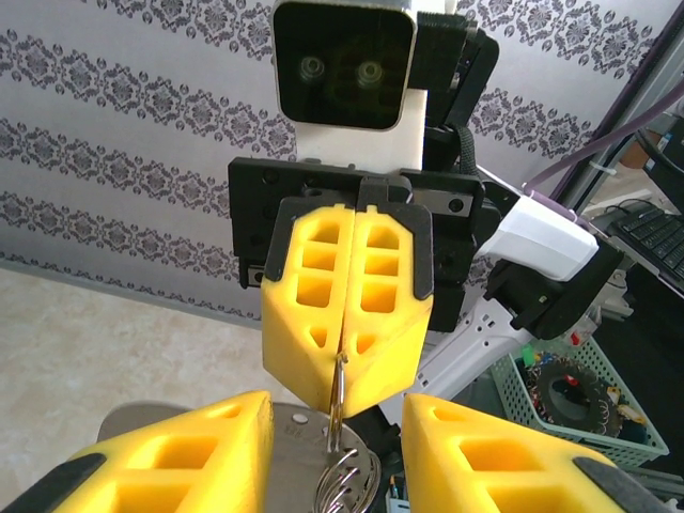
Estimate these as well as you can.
Of the spot at pixel (x=185, y=329) and the spot at pixel (x=98, y=453), the camera is closer to the spot at pixel (x=98, y=453).
Of the spot at pixel (x=201, y=197) and the spot at pixel (x=601, y=274), the camera is closer to the spot at pixel (x=601, y=274).
Of the spot at pixel (x=576, y=451) and the green basket at (x=566, y=401), the camera is closer to the spot at pixel (x=576, y=451).
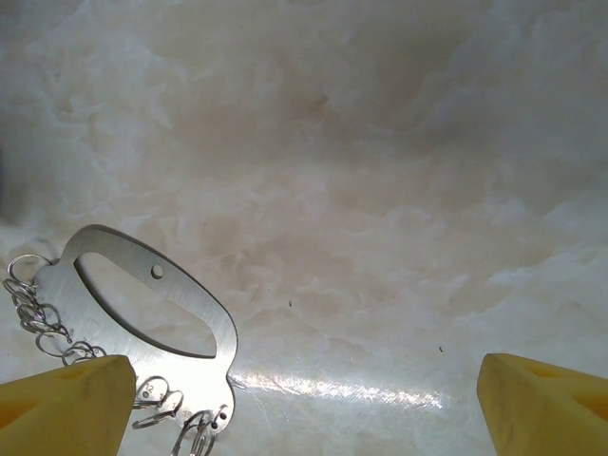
Of the spot at pixel (x=127, y=149) and the spot at pixel (x=427, y=183), the camera is closer to the spot at pixel (x=427, y=183).
Of the spot at pixel (x=473, y=249) and the spot at pixel (x=191, y=263), the camera is closer to the spot at pixel (x=473, y=249).
Of the spot at pixel (x=546, y=343) and the spot at pixel (x=142, y=416), the camera is closer to the spot at pixel (x=546, y=343).
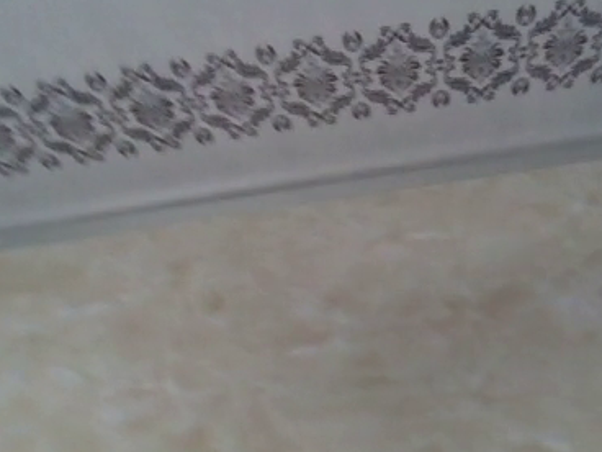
Of the spot at pixel (x=228, y=388) and the spot at pixel (x=558, y=67), the camera is closer to the spot at pixel (x=228, y=388).
Of the spot at pixel (x=103, y=434) and the spot at pixel (x=473, y=154), the camera is closer to the spot at pixel (x=103, y=434).
Of the spot at pixel (x=434, y=220) and the spot at pixel (x=64, y=426), the camera is closer to the spot at pixel (x=64, y=426).
